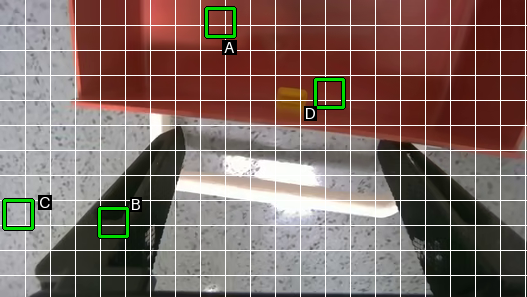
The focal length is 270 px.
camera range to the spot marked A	17 cm
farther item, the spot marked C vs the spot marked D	the spot marked C
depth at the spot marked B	7 cm
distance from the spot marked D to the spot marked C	27 cm
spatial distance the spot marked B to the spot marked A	14 cm
